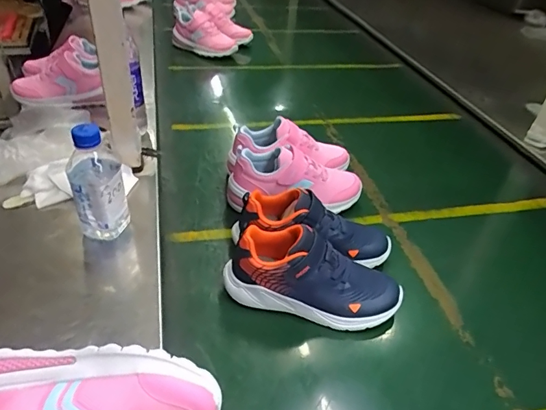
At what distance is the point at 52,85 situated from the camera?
0.886 m

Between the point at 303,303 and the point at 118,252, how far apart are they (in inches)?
11.35

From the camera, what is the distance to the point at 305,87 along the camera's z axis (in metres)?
1.284

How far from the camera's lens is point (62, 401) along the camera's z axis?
13.63 inches

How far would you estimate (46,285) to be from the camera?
0.539 m

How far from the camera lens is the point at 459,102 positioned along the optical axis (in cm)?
102.5

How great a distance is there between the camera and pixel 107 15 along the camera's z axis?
573 mm

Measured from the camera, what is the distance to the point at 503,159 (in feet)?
2.975

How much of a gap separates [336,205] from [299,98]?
2.152 ft

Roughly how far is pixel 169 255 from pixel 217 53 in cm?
75.4

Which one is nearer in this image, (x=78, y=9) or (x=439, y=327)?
(x=439, y=327)

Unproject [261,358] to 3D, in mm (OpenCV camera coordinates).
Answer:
(-14, 182, 509)

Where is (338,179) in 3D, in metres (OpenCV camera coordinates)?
(0.110, -0.043, 0.721)

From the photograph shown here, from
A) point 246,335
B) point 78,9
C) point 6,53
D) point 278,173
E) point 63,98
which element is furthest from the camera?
point 6,53

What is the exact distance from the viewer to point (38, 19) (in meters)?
2.029

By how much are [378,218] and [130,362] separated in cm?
47.5

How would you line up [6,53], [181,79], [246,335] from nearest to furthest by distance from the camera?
[246,335]
[181,79]
[6,53]

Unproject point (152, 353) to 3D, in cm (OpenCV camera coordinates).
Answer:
(-10.4, 12.7, 36.8)

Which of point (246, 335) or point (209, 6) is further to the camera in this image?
point (209, 6)

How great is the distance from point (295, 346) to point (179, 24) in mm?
1072

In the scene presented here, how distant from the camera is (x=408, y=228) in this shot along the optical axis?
2.379ft

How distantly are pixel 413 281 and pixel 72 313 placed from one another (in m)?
0.450

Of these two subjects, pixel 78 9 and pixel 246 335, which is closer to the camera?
pixel 246 335
